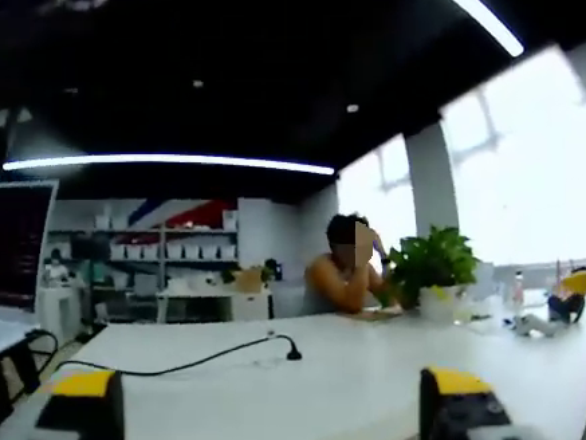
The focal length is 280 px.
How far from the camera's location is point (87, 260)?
3008mm

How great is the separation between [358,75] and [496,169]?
62.02 inches

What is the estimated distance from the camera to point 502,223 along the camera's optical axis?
2.049m

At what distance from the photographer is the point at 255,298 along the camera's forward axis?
2.891m

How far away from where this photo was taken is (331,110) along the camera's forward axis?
10.017ft

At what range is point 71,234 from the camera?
385.0cm

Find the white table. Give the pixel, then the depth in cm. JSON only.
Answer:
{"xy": [239, 388], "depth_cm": 41.8}

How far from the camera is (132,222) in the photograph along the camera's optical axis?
4.501m

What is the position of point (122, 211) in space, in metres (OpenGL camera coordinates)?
(-3.093, 0.228, -4.465)

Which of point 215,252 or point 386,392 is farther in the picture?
point 215,252

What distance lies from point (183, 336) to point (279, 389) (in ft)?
1.752

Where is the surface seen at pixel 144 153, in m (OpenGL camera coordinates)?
(-1.985, 0.947, -3.354)

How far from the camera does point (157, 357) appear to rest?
55.8cm

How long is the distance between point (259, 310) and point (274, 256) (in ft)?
8.252

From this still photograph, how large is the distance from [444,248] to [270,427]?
3.008 feet

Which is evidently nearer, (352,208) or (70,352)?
(70,352)

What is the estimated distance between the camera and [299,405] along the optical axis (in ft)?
1.153

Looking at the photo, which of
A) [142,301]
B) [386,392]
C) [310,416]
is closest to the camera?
[310,416]
